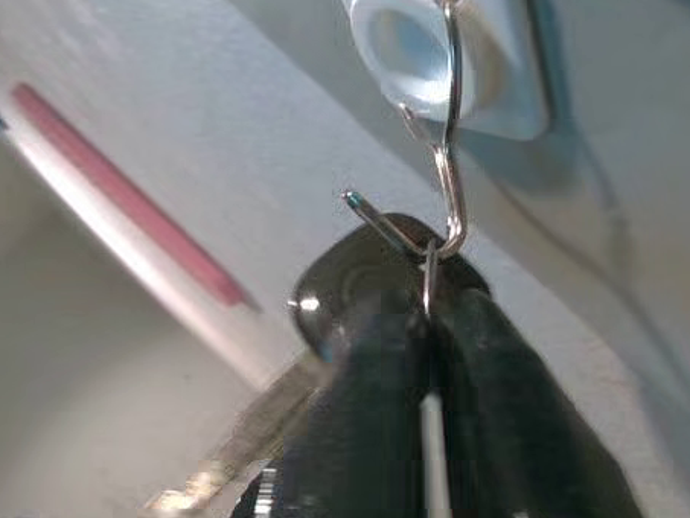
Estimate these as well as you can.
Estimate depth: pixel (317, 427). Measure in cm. 6.6 centimeters
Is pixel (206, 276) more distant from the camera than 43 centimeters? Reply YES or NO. YES
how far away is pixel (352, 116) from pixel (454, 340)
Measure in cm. 10.4 centimeters
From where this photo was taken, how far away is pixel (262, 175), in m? 0.279 meters
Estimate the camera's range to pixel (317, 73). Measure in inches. 6.7 inches
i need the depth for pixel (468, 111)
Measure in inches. 4.5 inches
